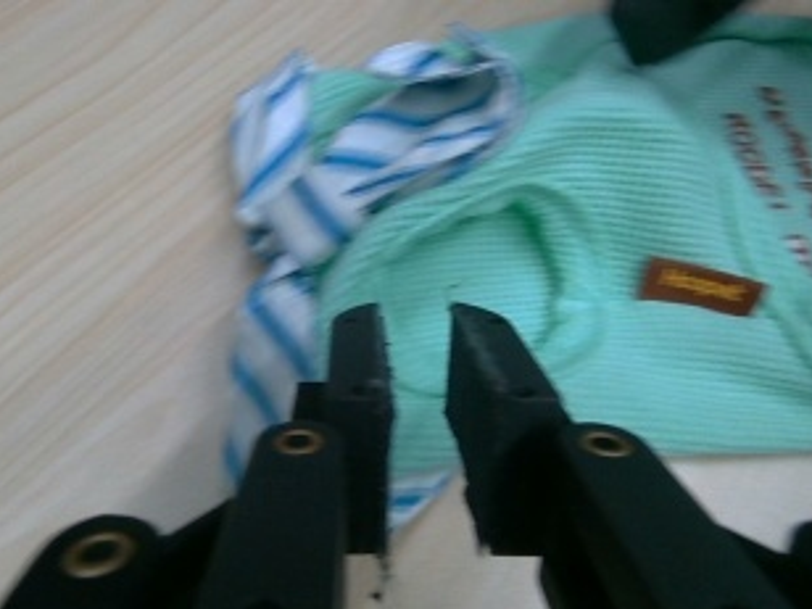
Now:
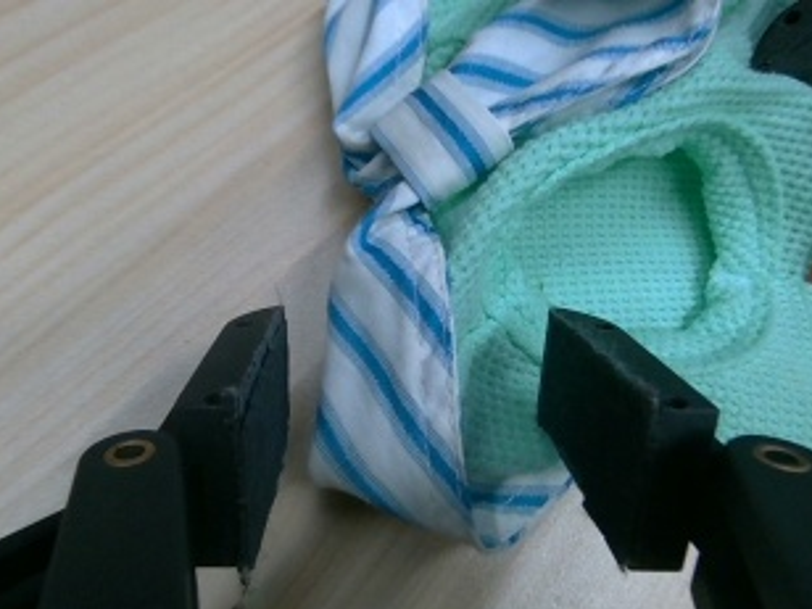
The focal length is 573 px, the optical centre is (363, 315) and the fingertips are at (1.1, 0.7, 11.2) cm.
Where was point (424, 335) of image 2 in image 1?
[293, 376]
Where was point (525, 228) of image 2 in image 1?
[389, 279]
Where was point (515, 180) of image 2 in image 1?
[366, 247]
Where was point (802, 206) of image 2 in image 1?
[622, 240]
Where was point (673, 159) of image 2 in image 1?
[514, 211]
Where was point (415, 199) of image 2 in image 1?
[296, 266]
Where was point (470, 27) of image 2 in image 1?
[339, 123]
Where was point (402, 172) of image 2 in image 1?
[284, 246]
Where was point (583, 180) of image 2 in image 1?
[437, 236]
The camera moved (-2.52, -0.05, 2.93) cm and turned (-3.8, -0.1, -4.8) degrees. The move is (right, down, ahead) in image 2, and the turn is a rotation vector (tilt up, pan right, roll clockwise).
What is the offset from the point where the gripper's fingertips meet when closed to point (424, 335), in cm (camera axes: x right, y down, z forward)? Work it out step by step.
Match in image 1: (293, 376)
Lens distortion: small
With the camera's turn undone = (293, 376) rotated by (3.8, 0.1, 4.8) degrees = (291, 332)
Disparity in x = 291 - 424 = -133 px
Pixels from centre = 291 - 363 = -72 px
Depth = (focal length × move right - pixels from centre × move ahead) / disparity = (573 × (-2.52) - (-72) × 2.93) / (-133) = (-1443.96 - (-210.96)) / (-133) = -1233 / (-133) = 9.3 cm
Right of the camera = (x - centre x) × depth / focal length = (424 - 363) × 9.3 / 573 = 1.0 cm
Down from the camera = (y - centre y) × depth / focal length = (335 - 315) × 9.3 / 573 = 0.3 cm
Offset = (right, down, depth) - fingertips = (1.0, 0.3, 9.3) - (1.1, 0.7, 11.2) = (-0.1, -0.4, -1.9) cm
Is that point where the fingertips would close? yes
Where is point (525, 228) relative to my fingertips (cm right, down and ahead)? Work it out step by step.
Match in image 1: (389, 279)
Lens distortion: small
With the camera's turn undone = (389, 279) rotated by (3.8, 0.1, 4.8) degrees = (395, 243)
Disparity in x = 395 - 525 = -130 px
Pixels from centre = 395 - 363 = 32 px
Depth = (focal length × move right - pixels from centre × move ahead) / disparity = (573 × (-2.52) - 32 × 2.93) / (-130) = (-1443.96 - 93.76) / (-130) = -1537.72 / (-130) = 11.8 cm
Right of the camera = (x - centre x) × depth / focal length = (525 - 363) × 11.8 / 573 = 3.3 cm
Down from the camera = (y - centre y) × depth / focal length = (228 - 315) × 11.8 / 573 = -1.8 cm
Offset = (right, down, depth) - fingertips = (3.3, -1.8, 11.8) - (1.1, 0.7, 11.2) = (2.2, -2.5, 0.6) cm
Is that point where the fingertips would close? no
